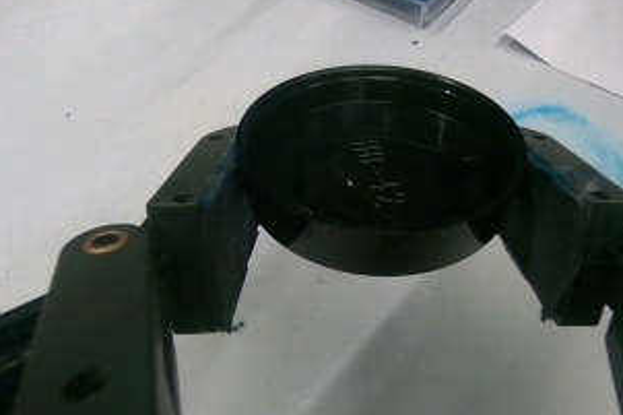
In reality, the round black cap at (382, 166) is 2.3 inches wide.
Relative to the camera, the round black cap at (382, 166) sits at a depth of 4.5 inches.
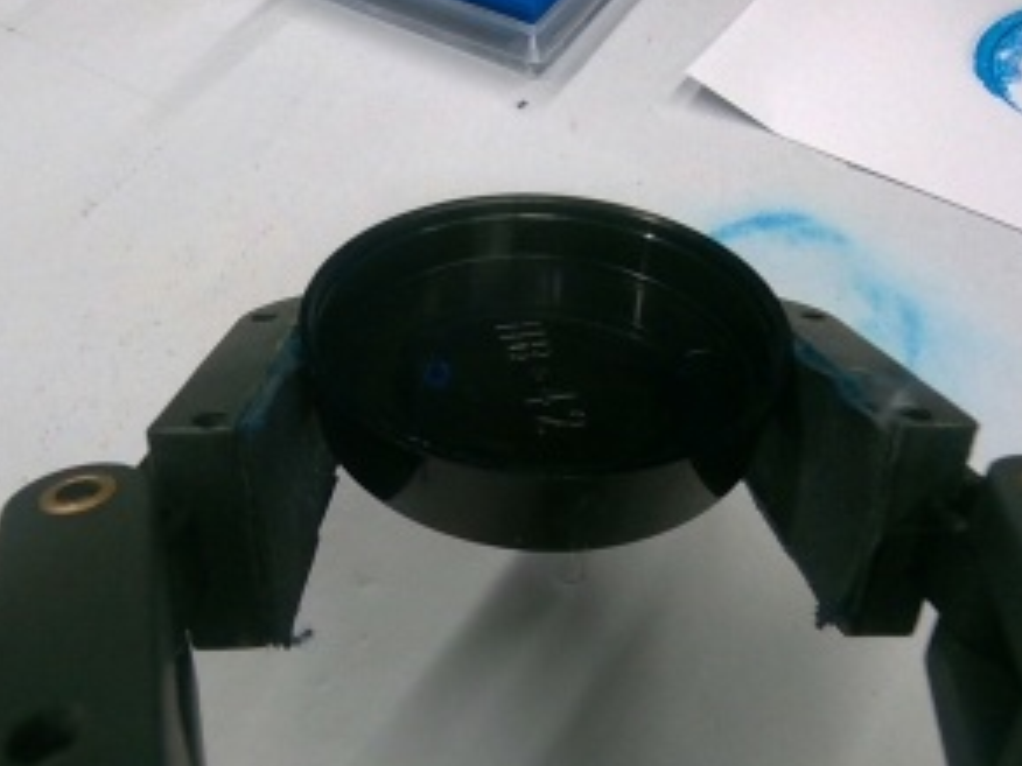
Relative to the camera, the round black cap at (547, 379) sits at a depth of 3.7 inches.
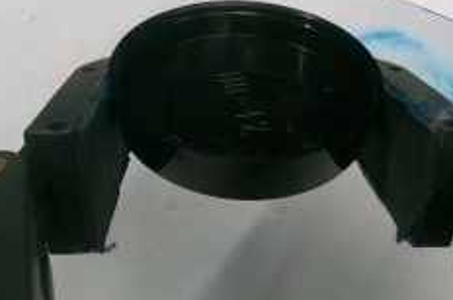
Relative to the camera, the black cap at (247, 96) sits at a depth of 3.7 inches.
